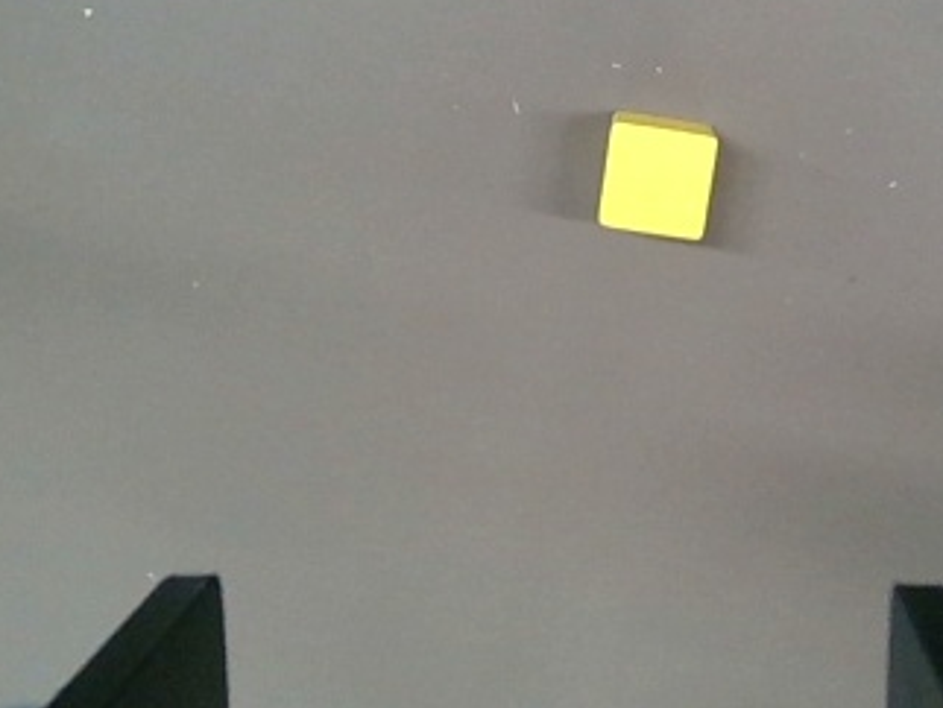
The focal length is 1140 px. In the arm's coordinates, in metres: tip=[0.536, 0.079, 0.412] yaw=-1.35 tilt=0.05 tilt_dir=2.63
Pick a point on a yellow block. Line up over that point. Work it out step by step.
Yellow block: at (657, 168)
Going straight down, the gripper lands at: (639, 208)
Gap right in the image ≈ 0.008 m
Gap up in the image ≈ 0.019 m
Image right, in the arm's axes = (cos(yaw), sin(yaw)) = (cos(-1.35), sin(-1.35)) = (0.219, -0.976)
Image up, in the arm's axes = (-sin(yaw), cos(yaw)) = (0.976, 0.219)
Move = gap right * image right + gap up * image up = 0.008 * (0.219, -0.976) + 0.019 * (0.976, 0.219) = (0.020, -0.004) m
New position = tip + move = (0.536, 0.079) + (0.020, -0.004) = (0.556, 0.075) m
Length of the move = sqrt(0.020^2 + (-0.004)^2) = 0.02040 m
Lined up already (within 0.02 m)? 0.02040 >= 0.02, so no
